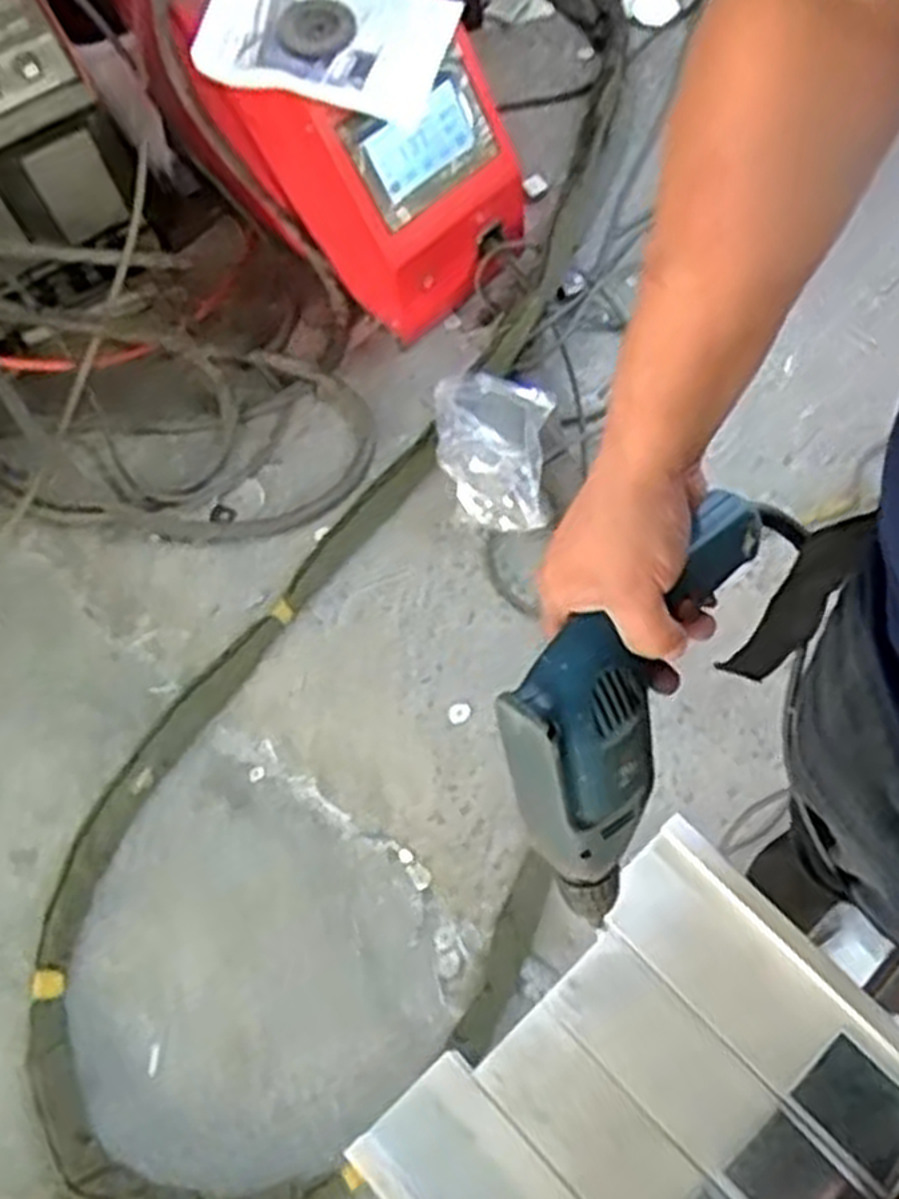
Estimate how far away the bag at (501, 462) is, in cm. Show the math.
Opposite edges: (491, 374), (491, 532)
True size ≈ 22.4 cm
Apparent size = 532 - 374 = 158 px
Focal length ≈ 1060 px
Distance from the camera = focal length × true size / apparent size = 1060 × 22.4 / 158 = 150.3 cm
